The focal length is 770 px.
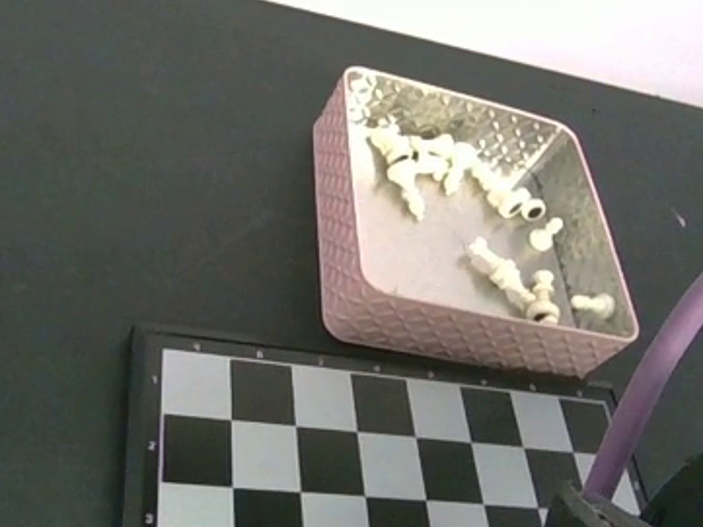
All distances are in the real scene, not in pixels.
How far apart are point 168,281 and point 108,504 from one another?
12.2 centimetres

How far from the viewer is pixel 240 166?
463mm

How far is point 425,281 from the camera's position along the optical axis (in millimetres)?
467

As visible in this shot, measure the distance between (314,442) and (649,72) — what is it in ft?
1.772

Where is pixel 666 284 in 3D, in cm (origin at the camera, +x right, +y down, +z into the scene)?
(21.9, 1.5, 56.7)

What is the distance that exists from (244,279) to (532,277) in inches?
7.61

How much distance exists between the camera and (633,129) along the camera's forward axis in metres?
0.682

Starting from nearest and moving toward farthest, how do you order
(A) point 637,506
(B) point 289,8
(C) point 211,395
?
(C) point 211,395 < (A) point 637,506 < (B) point 289,8

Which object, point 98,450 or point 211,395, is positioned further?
point 211,395

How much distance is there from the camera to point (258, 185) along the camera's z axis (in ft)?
1.506

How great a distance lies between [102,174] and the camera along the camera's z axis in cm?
41.3

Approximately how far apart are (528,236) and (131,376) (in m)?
0.294

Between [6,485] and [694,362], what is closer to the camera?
[6,485]

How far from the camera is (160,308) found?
38.0cm

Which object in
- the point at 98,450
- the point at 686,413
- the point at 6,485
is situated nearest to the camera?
the point at 6,485

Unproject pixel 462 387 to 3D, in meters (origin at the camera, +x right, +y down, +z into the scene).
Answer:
(0.057, 0.066, 0.412)

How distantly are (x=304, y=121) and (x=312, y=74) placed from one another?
5.2 centimetres

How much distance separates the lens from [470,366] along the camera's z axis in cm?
43.2

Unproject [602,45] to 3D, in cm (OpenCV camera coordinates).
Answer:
(21.6, -19.0, 69.9)

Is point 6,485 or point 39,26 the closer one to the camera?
point 6,485

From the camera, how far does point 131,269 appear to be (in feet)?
1.267

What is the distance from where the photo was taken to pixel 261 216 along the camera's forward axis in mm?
445

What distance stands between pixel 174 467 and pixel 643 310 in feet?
1.157
